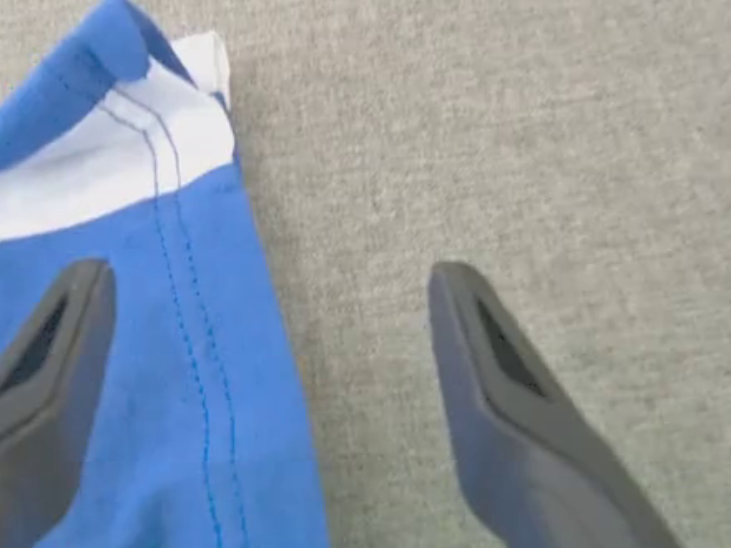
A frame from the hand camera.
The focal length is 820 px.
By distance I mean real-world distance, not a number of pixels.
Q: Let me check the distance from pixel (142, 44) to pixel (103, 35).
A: Roughly 0.007 m.
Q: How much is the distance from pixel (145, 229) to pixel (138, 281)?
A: Roughly 0.011 m.
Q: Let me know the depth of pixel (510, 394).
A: Roughly 0.089 m.
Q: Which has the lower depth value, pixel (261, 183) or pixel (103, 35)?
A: Pixel (103, 35).
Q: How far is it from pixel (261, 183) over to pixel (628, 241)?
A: Roughly 0.074 m.
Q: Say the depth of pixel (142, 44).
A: Roughly 0.145 m.
